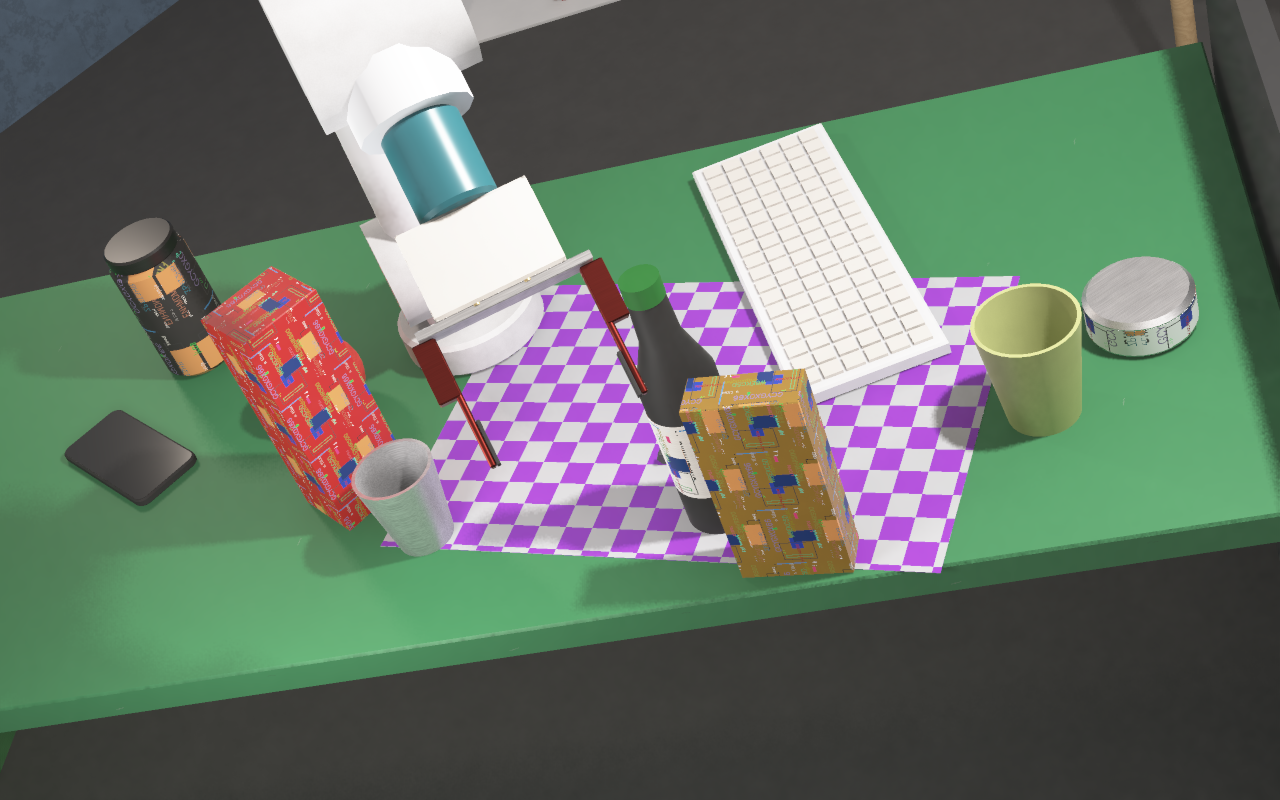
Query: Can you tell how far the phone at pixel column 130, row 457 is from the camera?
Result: About 1.70 metres.
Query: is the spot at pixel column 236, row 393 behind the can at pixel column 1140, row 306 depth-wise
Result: Yes.
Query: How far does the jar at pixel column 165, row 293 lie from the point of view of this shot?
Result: About 1.71 metres.
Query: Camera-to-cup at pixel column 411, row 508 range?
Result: About 1.46 metres.
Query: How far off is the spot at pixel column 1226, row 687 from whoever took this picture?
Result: About 1.91 metres.
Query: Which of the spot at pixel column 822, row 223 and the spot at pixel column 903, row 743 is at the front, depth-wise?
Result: The spot at pixel column 822, row 223.
